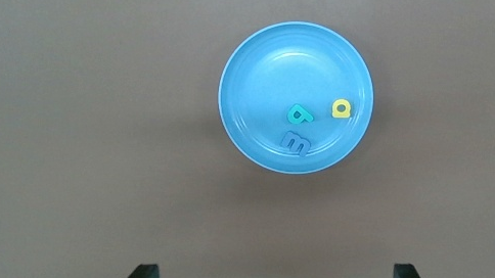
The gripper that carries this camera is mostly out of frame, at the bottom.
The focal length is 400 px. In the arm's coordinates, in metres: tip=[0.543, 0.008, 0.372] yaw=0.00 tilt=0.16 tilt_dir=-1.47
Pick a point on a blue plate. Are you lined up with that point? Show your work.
Blue plate: pixel (296, 83)
Spot straight below the gripper: (289, 100)
Offset right in the picture ≈ 0.009 m
Offset up in the picture ≈ 0.023 m
Picture right, in the arm's axes = (cos(yaw), sin(yaw)) = (cos(0.00), sin(0.00)) = (1.000, 0.000)
Picture up, in the arm's axes = (-sin(yaw), cos(yaw)) = (0.000, 1.000)
Move = offset right * picture right + offset up * picture up = 0.009 * (1.000, 0.000) + 0.023 * (0.000, 1.000) = (0.009, 0.023) m
Target = tip + move = (0.543, 0.008) + (0.009, 0.023) = (0.552, 0.031) m
Distance to move = sqrt(0.009^2 + 0.023^2) = 0.025 m
Lined up (within 0.02 m)? 0.025 >= 0.02, so no
